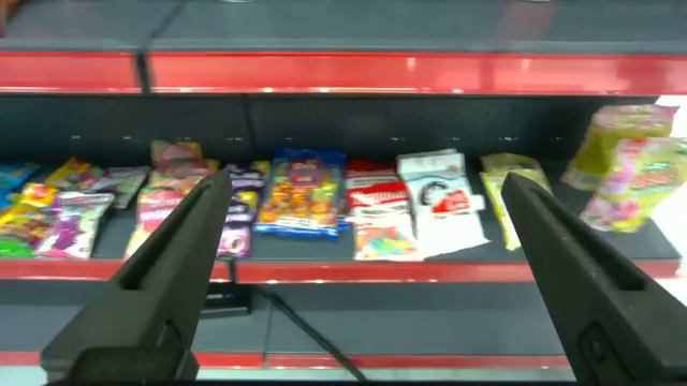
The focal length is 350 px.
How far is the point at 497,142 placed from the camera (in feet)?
2.695

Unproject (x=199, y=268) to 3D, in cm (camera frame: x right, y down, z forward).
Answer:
(-4.0, 1.9, 9.8)

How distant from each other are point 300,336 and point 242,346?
0.154m

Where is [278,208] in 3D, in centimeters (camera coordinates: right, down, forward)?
(-12.8, 1.7, 69.8)

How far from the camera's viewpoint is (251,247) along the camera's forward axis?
669 mm

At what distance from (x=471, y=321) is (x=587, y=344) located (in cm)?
100.2

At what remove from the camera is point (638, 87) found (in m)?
0.362

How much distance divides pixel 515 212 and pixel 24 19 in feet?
1.859

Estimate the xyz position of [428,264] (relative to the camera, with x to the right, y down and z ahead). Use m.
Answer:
(0.161, 0.121, 0.662)

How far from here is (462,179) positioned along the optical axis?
28.94 inches

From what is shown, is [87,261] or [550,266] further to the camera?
[87,261]

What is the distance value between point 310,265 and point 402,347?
0.453 metres

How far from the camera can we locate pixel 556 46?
1.163ft

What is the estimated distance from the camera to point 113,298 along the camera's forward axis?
74mm

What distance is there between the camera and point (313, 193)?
2.374 ft

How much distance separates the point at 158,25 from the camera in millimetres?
393

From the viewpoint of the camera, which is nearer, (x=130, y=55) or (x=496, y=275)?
(x=130, y=55)

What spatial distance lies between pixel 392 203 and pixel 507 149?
1.157 feet

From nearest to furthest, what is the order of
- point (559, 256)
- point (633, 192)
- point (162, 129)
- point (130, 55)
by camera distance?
point (559, 256)
point (130, 55)
point (633, 192)
point (162, 129)

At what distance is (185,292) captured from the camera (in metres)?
0.087

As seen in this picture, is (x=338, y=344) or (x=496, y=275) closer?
(x=496, y=275)

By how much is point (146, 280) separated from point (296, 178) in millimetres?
671

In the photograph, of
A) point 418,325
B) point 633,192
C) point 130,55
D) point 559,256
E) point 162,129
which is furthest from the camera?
point 418,325
